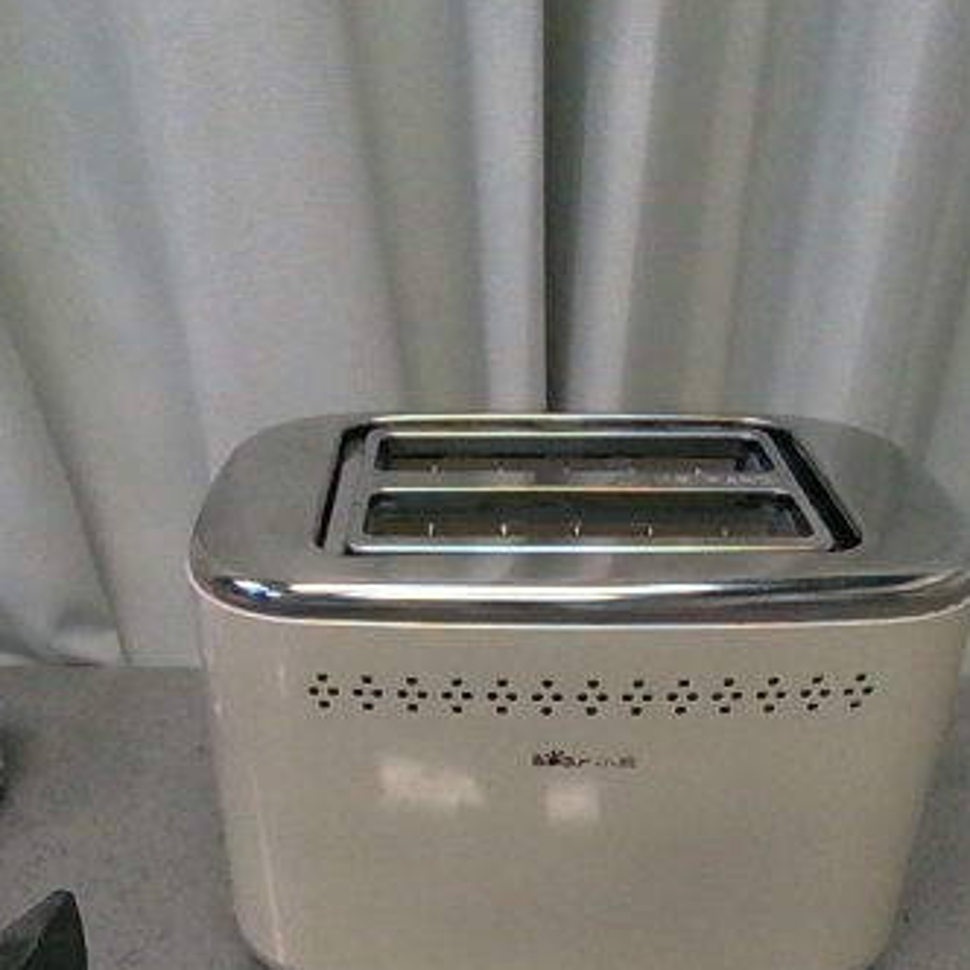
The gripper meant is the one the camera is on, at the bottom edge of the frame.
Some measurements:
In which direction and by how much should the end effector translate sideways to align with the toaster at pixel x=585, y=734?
Right: 34 mm.
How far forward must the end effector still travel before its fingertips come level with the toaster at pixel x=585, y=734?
Approx. 222 mm.
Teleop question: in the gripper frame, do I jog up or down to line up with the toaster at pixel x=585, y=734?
Down.
